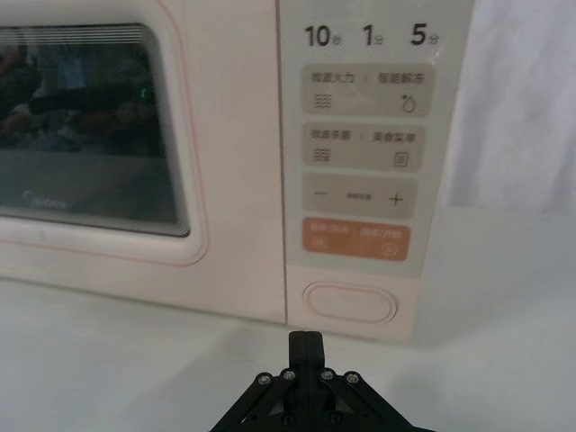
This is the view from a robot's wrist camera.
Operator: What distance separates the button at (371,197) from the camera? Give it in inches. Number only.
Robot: 7.2
